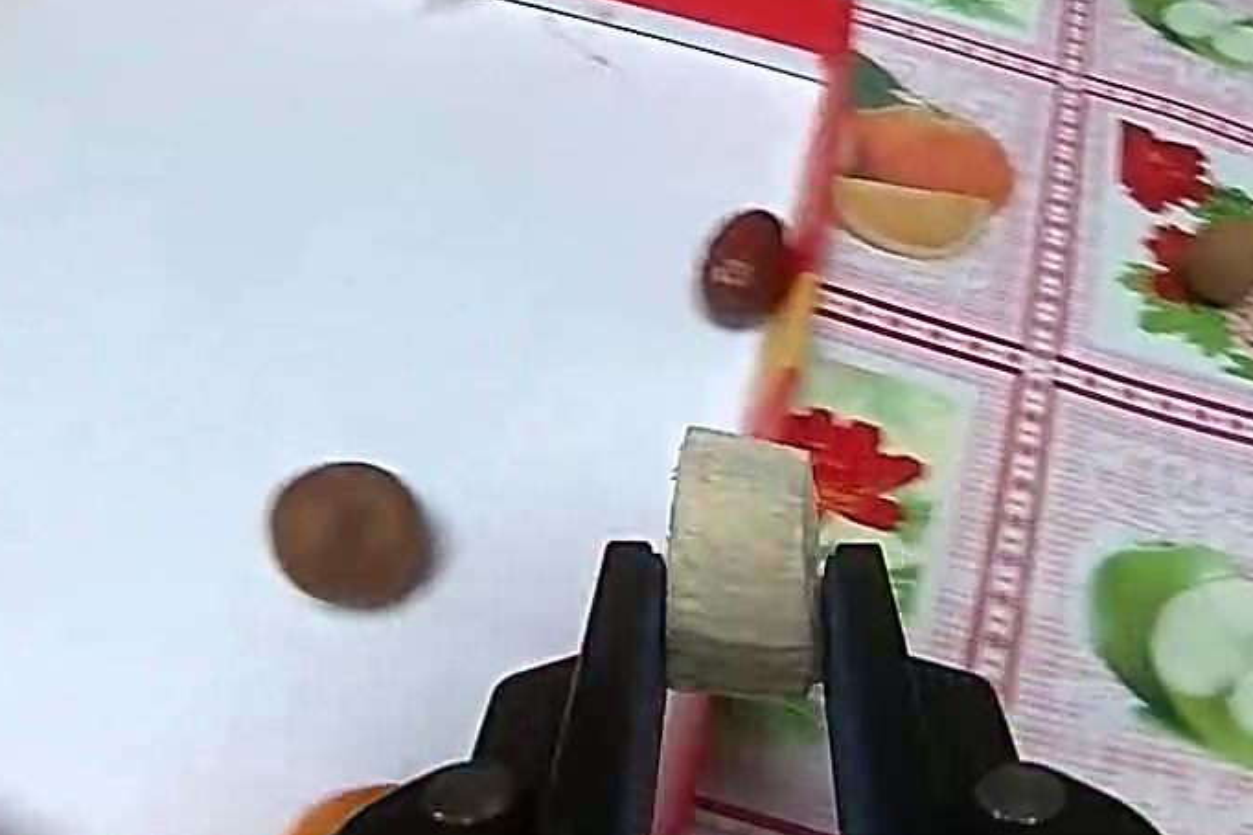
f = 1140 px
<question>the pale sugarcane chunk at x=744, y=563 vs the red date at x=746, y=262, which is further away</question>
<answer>the red date</answer>
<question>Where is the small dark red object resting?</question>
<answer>It is on the white surface, next to its red edge by the patterned cloth.</answer>
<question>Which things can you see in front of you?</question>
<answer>I can see a pale chunk in my gripper, a round brown object, a small dark red object, part of an orange object, a white surface and a fruit-patterned cloth.</answer>
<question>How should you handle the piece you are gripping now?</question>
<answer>Hold it firmly by its sides and lower it gently.</answer>
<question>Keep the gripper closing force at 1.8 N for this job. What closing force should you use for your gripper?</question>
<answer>1.8 N</answer>
